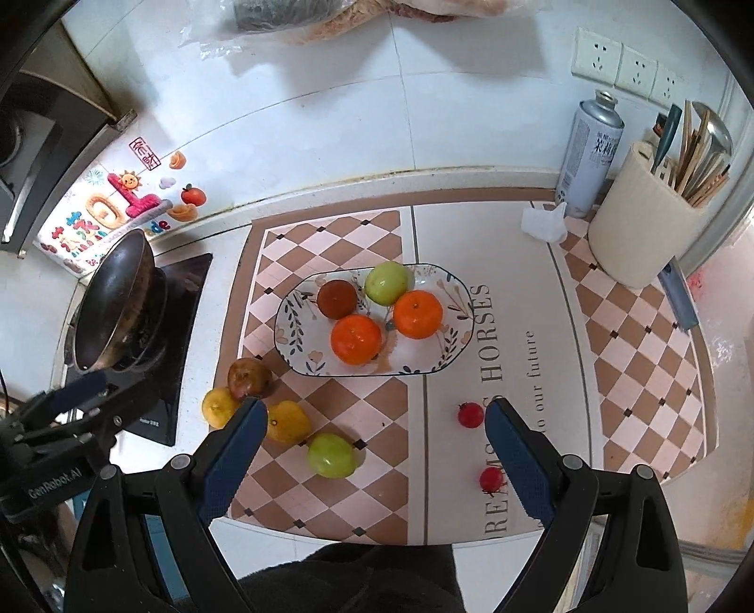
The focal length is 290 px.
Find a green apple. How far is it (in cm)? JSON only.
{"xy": [387, 282], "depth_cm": 37.2}
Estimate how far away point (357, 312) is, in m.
0.42
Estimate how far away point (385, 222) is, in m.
0.49
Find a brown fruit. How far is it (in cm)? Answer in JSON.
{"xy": [336, 298], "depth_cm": 38.1}
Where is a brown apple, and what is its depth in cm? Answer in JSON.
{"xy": [249, 377], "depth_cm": 36.1}
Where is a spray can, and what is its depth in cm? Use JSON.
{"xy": [589, 151], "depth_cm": 30.0}
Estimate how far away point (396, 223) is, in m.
0.49
